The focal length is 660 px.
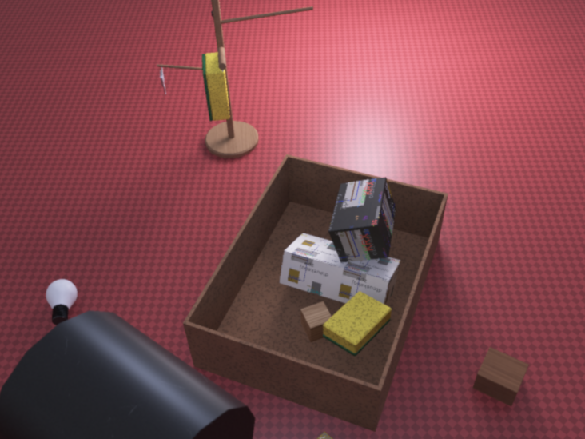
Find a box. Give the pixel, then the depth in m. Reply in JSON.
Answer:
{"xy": [334, 277], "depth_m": 1.064}

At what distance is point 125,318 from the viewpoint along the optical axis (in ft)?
3.663

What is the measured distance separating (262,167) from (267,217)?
8.33 inches

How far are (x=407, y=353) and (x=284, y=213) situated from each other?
14.65 inches

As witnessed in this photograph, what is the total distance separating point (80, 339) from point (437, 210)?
0.932 m

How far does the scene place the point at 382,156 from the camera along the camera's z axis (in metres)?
1.383

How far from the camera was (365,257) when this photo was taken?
1051 millimetres

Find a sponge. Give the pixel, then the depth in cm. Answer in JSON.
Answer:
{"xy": [356, 323], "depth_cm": 99.1}

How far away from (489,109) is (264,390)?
844mm

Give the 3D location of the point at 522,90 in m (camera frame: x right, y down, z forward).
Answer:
(0.531, -0.298, 1.526)

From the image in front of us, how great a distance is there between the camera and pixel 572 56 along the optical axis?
1.616 meters

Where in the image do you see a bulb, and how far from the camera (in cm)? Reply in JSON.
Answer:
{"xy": [61, 299], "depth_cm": 109.7}

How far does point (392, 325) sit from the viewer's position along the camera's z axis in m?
1.089

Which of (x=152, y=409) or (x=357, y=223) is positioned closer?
(x=152, y=409)

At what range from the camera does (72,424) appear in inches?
10.94

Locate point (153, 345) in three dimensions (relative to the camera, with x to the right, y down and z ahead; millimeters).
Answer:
(-67, 61, 319)

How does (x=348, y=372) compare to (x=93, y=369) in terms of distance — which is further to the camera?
(x=348, y=372)

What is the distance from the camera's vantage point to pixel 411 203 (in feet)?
3.848

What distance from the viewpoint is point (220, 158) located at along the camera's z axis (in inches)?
54.83

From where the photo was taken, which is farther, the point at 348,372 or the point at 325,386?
the point at 348,372
